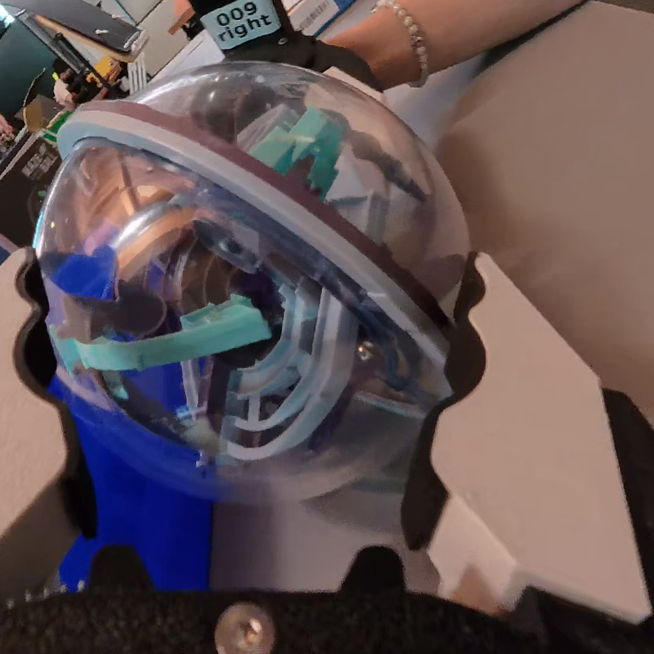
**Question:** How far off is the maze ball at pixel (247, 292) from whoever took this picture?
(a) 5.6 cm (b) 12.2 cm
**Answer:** (b) 12.2 cm

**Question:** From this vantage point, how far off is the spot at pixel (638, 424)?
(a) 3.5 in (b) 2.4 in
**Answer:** (a) 3.5 in

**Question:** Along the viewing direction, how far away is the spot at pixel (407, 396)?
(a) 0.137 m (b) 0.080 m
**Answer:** (a) 0.137 m

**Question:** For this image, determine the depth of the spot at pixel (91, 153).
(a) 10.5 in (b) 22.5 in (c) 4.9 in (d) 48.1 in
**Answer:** (c) 4.9 in

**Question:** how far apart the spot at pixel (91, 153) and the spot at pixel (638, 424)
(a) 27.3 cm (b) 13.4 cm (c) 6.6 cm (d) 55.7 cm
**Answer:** (b) 13.4 cm

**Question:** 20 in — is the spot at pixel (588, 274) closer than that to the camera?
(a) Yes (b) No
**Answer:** (a) Yes

